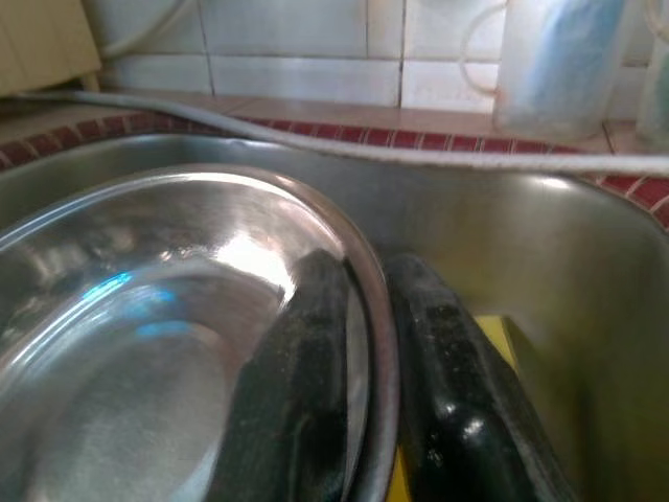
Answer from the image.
If I'm looking through this camera, how far away is the surface at (x=69, y=474)? 118 mm
If I'm looking through this camera, how far away is the surface at (x=543, y=349)? 273 mm
If I'm looking through this camera, how far away is the surface at (x=175, y=459)? 114 mm
If I'm looking through this camera, how far away is the surface at (x=477, y=105)? 322 mm
If I'm looking through this camera, how far away is the surface at (x=409, y=135)? 286 mm
